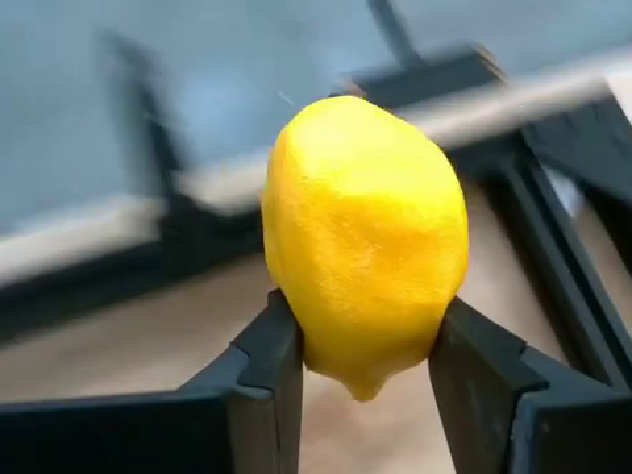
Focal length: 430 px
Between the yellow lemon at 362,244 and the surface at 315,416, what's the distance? About 11.4 cm, straight-line.
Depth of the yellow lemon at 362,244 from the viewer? Depth: 8.4 cm.
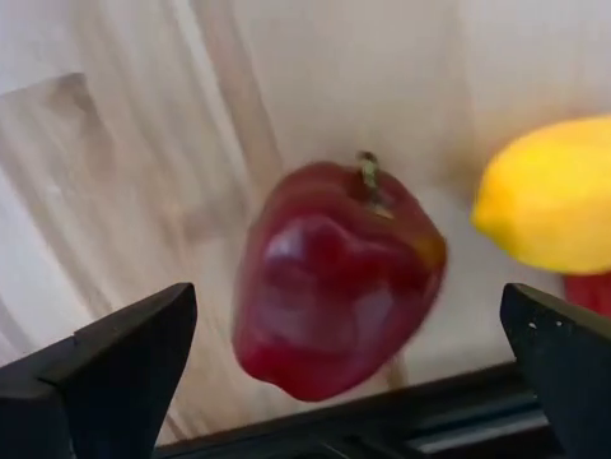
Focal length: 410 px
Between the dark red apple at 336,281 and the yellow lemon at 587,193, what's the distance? About 8.4 cm, straight-line.
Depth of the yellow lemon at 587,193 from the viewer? Depth: 12.5 cm.
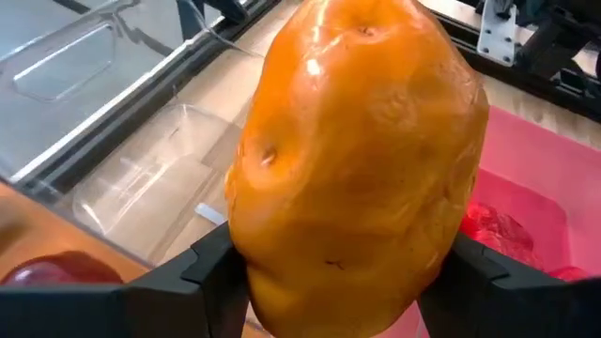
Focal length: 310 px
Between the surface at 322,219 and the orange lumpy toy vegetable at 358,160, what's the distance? About 1.4 cm, straight-line.
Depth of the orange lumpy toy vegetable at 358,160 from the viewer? Depth: 5.9 cm.
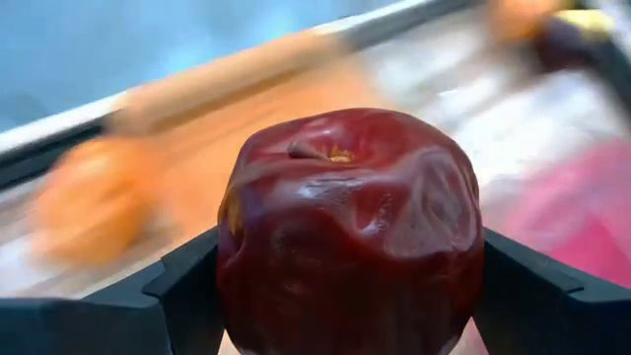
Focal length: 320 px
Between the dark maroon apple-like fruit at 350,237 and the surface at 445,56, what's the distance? About 41.8 cm, straight-line.
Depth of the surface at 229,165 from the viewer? Depth: 29.0 cm.
